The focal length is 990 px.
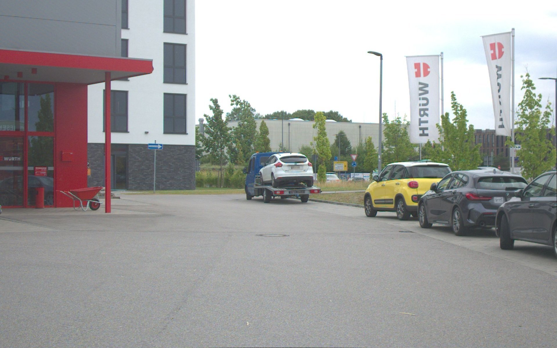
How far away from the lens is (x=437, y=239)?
20414 mm

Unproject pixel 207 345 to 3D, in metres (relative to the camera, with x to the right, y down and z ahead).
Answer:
(-0.58, 1.45, 8.28)

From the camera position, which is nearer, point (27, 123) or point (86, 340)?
point (86, 340)

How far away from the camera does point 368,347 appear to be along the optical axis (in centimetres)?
821

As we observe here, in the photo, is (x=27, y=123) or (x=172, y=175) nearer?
(x=27, y=123)

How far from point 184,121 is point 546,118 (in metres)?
33.2

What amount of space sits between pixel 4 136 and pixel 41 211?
4.76m

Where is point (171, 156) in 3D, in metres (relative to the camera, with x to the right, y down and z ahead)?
(-6.61, -0.90, 62.78)

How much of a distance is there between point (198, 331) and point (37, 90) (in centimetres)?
2377

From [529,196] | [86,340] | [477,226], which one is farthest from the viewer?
[477,226]

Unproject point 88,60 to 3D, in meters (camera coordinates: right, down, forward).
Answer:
(-5.20, -3.01, 27.38)

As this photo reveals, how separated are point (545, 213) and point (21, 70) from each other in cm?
1709

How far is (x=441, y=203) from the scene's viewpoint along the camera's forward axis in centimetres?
2320

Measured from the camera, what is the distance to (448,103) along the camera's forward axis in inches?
1742

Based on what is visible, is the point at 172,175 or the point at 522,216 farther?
the point at 172,175

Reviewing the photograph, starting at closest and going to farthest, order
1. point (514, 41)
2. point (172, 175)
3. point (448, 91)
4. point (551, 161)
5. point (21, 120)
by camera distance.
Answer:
point (21, 120)
point (551, 161)
point (514, 41)
point (448, 91)
point (172, 175)

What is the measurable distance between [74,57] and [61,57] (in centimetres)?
36

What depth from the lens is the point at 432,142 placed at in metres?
44.5

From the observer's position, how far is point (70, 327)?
29.7ft

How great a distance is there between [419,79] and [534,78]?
1060 cm

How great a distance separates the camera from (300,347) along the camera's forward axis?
820 centimetres

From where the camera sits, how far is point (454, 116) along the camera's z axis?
3991cm

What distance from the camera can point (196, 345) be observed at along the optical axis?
8.22 meters
